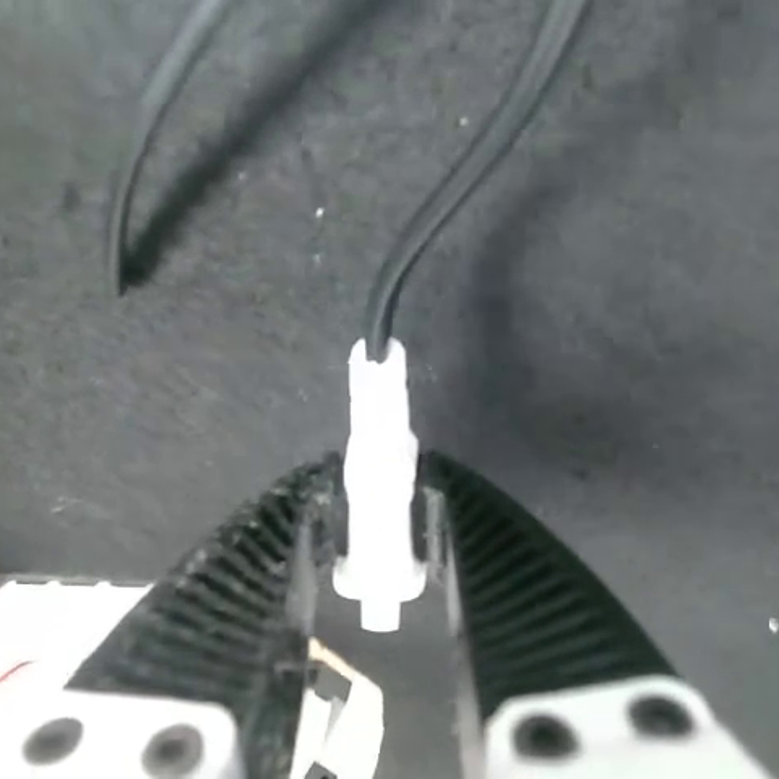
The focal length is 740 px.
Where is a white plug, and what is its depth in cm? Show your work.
Position in the image: (378, 575)
Edge pixels: (375, 630), (397, 342)
Span in pixels = √((397 - 375)² + (630 - 342)²) = 289 px
True span ≈ 5.1 cm
Distance = focal length × true span / span in pixels = 740 × 5.1 / 289 = 13.1 cm
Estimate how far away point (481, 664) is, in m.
0.085
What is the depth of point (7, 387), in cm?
15.3
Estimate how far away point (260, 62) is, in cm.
10.3
